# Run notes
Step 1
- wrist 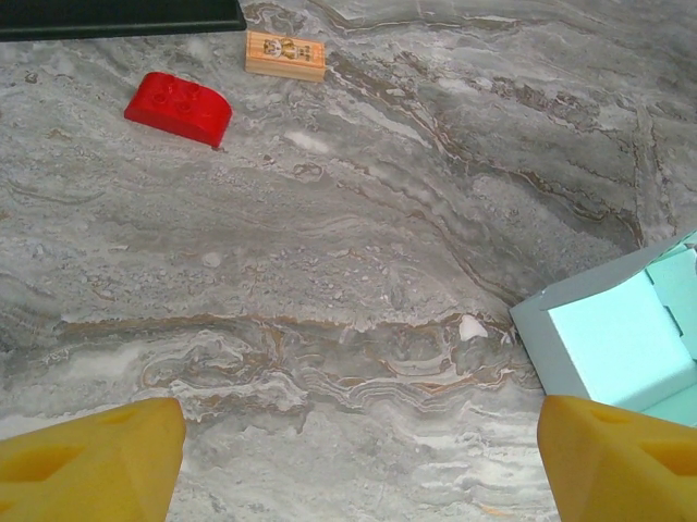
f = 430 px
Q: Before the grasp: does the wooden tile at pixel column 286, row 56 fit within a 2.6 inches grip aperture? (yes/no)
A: yes
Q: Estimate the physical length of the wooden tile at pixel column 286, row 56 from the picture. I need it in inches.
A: My estimate is 2.4 inches.
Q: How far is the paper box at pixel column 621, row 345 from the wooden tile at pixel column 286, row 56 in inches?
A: ~13.3 inches
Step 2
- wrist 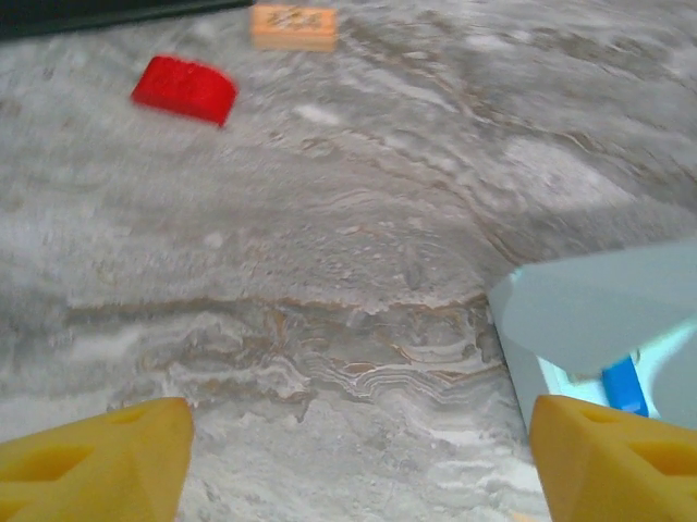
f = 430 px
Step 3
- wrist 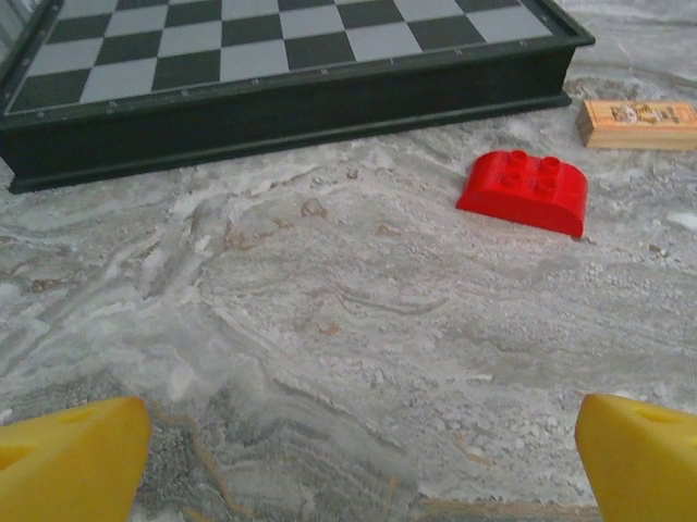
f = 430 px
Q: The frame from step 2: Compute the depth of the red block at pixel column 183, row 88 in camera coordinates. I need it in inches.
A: Close to 10.7 inches.
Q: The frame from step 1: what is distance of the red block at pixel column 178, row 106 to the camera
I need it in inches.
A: Close to 10.9 inches.
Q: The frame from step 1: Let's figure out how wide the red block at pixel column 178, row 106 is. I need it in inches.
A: My estimate is 1.4 inches.
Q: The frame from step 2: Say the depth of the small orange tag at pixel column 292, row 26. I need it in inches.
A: 12.0 inches or so.
